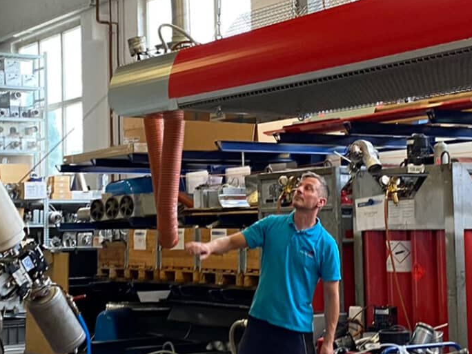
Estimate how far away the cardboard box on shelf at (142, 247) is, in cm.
823.4
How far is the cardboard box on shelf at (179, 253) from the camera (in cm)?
772.3
